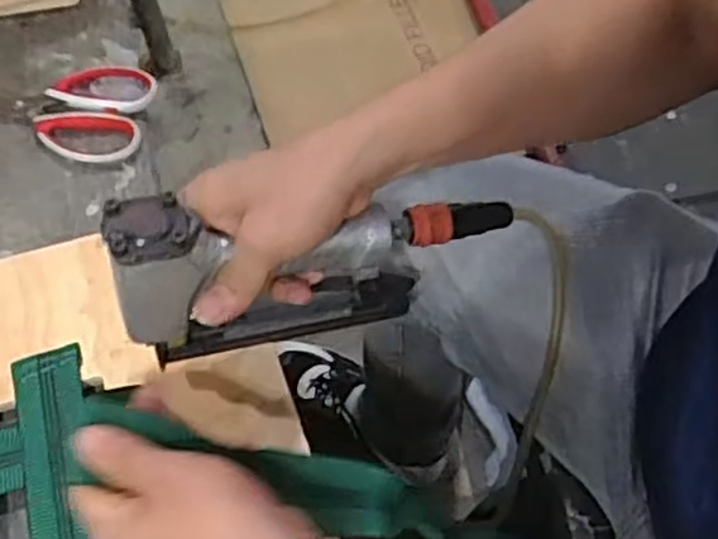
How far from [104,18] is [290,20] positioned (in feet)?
2.223

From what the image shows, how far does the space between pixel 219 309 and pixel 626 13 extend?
0.924 feet

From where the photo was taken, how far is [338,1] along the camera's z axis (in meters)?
1.414

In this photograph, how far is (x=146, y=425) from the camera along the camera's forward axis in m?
0.448

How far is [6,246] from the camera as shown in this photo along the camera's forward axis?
649mm

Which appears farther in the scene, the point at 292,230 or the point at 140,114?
the point at 140,114

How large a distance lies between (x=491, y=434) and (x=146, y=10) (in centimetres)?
88.8

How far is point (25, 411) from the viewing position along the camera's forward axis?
0.562 m

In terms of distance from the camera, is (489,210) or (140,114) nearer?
(489,210)

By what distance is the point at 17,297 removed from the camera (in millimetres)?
602

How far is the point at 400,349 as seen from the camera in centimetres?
79.7

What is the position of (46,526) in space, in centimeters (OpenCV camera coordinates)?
(-20.4, 16.8, 53.3)

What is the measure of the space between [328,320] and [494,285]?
0.442 ft

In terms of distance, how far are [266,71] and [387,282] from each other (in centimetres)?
89.8

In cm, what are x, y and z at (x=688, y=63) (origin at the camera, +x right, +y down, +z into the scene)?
(18.7, -11.7, 45.0)

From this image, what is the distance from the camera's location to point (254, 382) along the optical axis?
56.2 centimetres

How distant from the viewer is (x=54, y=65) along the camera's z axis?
734 millimetres

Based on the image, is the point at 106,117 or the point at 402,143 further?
the point at 106,117

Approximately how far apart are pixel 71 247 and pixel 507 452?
64.3 centimetres

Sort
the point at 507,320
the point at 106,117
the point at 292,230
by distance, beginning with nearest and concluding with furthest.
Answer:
the point at 292,230 < the point at 507,320 < the point at 106,117

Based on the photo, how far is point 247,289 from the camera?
463mm

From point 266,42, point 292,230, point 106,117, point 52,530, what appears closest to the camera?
point 292,230

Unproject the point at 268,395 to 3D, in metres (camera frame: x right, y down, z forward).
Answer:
(-0.062, 0.087, 0.557)
